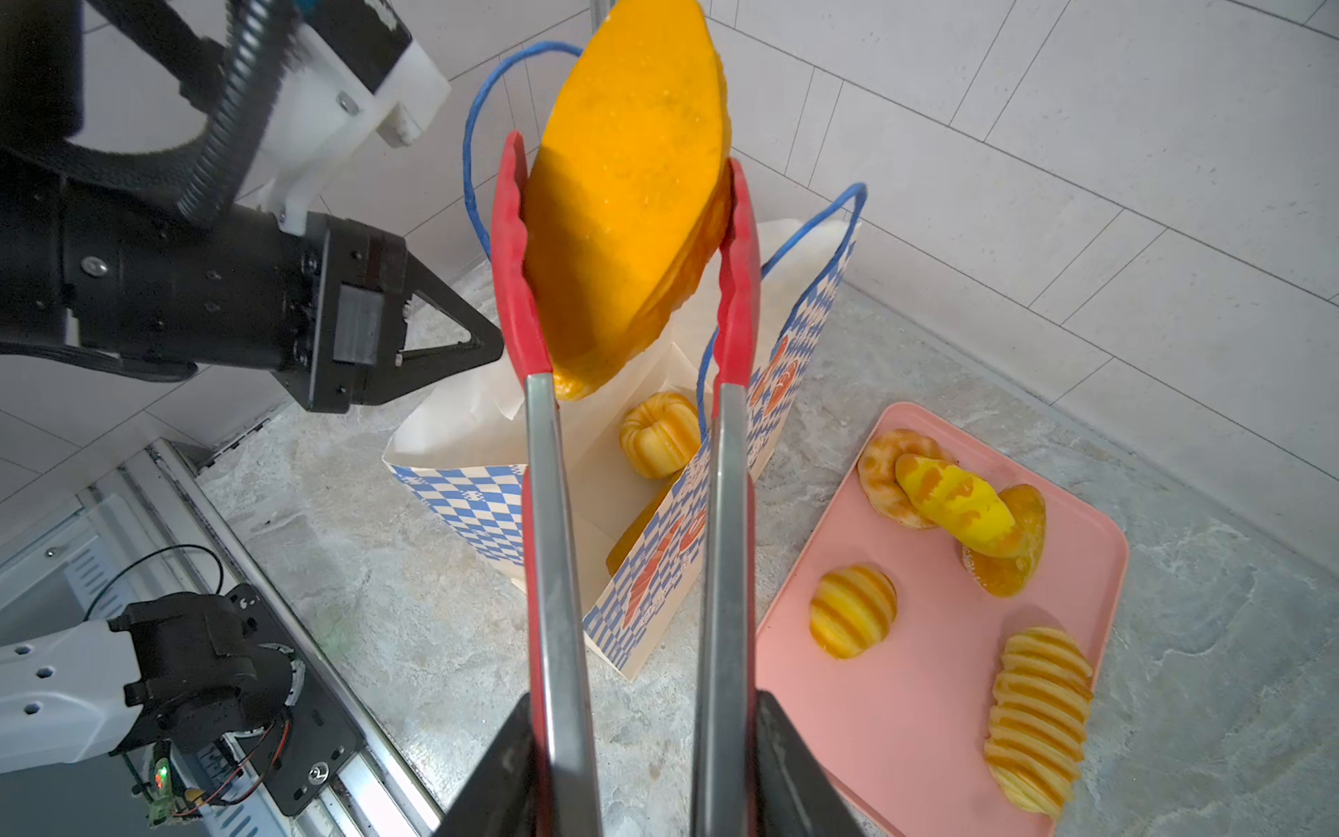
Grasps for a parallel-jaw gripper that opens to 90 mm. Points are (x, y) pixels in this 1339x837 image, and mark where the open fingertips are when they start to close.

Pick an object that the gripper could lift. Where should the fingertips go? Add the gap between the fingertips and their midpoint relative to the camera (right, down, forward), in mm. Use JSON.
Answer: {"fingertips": [[824, 562], [873, 661]], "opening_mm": 90, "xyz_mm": [193, 141, 447]}

